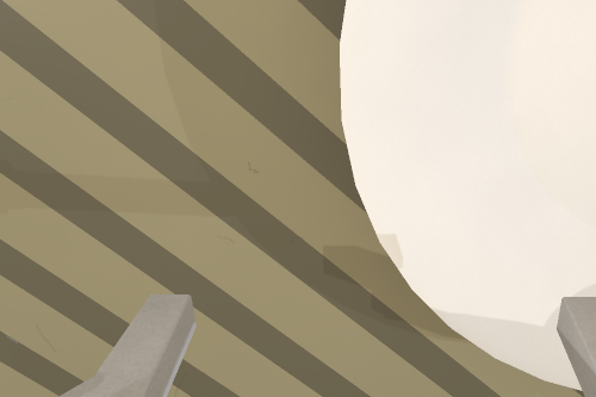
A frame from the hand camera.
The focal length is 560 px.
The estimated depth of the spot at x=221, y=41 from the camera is 14.7 centimeters.
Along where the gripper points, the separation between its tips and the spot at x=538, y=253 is 3.4 centimeters.
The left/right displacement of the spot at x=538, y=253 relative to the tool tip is 4.8 centimeters right.
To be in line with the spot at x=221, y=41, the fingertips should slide 4.1 centimeters left.
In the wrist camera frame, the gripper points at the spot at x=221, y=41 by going up.
